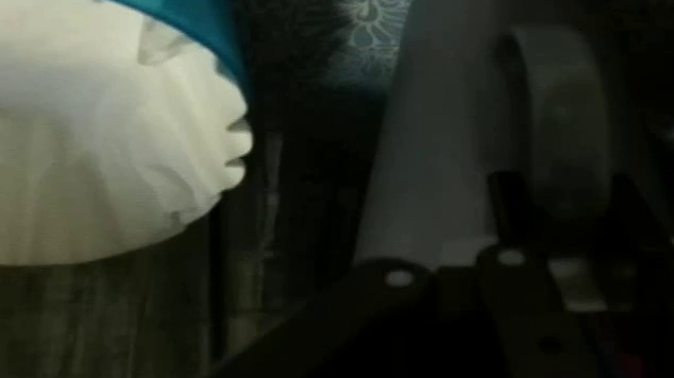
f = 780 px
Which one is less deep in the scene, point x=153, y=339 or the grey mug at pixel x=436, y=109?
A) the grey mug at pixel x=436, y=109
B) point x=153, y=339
A
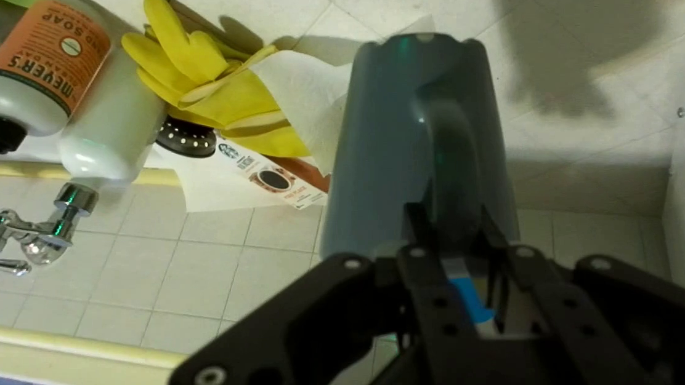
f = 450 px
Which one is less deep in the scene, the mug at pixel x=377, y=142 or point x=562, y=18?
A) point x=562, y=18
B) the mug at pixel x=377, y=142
B
